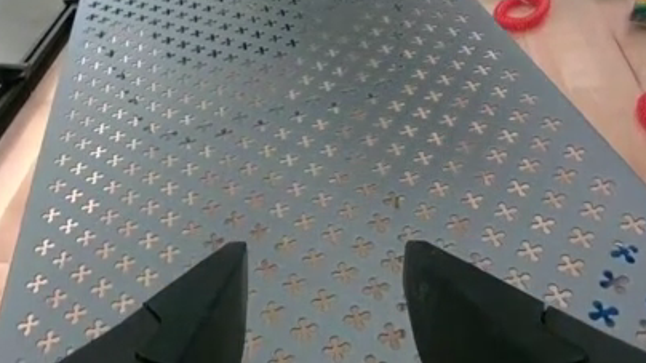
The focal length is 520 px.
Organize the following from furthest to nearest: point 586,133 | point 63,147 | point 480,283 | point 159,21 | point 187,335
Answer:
point 159,21 > point 63,147 > point 586,133 > point 480,283 > point 187,335

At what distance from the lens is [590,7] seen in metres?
0.47

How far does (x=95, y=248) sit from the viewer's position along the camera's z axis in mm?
178

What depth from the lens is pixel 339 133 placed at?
205mm

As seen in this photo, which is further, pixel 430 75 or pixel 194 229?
pixel 430 75

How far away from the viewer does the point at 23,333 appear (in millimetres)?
157

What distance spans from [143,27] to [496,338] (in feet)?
0.87

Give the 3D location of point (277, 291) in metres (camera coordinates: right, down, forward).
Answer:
(-0.014, 0.034, 0.159)

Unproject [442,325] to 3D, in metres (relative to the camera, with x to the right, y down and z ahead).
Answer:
(0.020, 0.024, 0.090)

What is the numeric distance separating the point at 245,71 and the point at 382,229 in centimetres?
11.1

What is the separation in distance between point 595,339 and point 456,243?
0.309ft

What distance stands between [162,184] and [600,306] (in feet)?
0.49

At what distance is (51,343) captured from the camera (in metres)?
0.15

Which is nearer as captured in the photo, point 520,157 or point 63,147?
point 520,157

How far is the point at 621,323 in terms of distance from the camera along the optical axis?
5.54 inches

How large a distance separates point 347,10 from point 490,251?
15.4 centimetres

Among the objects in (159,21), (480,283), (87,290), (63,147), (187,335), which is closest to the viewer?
(187,335)

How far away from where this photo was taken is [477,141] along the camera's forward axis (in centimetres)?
19.1

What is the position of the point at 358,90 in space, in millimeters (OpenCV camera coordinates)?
(15, -38, 219)

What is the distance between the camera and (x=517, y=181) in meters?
0.18

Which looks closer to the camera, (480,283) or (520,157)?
(480,283)

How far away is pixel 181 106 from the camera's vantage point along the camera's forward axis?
8.95 inches

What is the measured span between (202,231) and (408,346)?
79 millimetres
